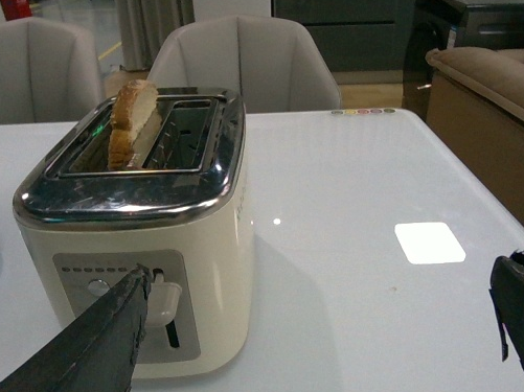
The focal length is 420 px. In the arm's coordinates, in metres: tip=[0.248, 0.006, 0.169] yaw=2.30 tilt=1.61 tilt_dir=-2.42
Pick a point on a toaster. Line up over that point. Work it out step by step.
Toaster: pixel (138, 235)
Where the gripper would land: below the image
Gap right in the image ~ -0.090 m
Gap up in the image ~ 0.130 m
Image right, in the arm's axes = (cos(yaw), sin(yaw)) = (cos(2.30), sin(2.30)) = (-0.666, 0.746)
Image up, in the arm's axes = (-sin(yaw), cos(yaw)) = (-0.746, -0.666)
Move = gap right * image right + gap up * image up = -0.090 * (-0.666, 0.746) + 0.130 * (-0.746, -0.666) = (-0.037, -0.154) m
Target = tip + move = (0.248, 0.006) + (-0.037, -0.154) = (0.211, -0.148) m
Distance to move = sqrt((-0.037)**2 + (-0.154)**2) = 0.158 m
Already lined up (within 0.02 m)? 0.158 >= 0.02, so no
